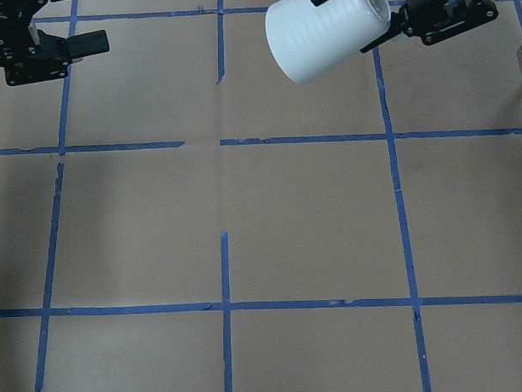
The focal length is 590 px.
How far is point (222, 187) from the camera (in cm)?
85.7
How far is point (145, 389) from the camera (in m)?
0.746
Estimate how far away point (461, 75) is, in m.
0.906
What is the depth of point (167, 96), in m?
0.919
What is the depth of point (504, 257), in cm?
79.5
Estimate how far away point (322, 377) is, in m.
0.744
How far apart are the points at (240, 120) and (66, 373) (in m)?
0.426
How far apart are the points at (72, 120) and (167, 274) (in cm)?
28.4
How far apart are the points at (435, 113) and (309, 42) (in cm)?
48.3
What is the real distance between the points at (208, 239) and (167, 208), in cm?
7.3
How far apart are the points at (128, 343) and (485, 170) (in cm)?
54.8
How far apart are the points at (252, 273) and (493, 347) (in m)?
0.314
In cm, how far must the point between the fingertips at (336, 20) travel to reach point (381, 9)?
3.6
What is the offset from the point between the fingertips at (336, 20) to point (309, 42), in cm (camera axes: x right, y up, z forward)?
-2.6, -2.1, -2.0
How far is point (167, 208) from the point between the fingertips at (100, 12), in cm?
37.4
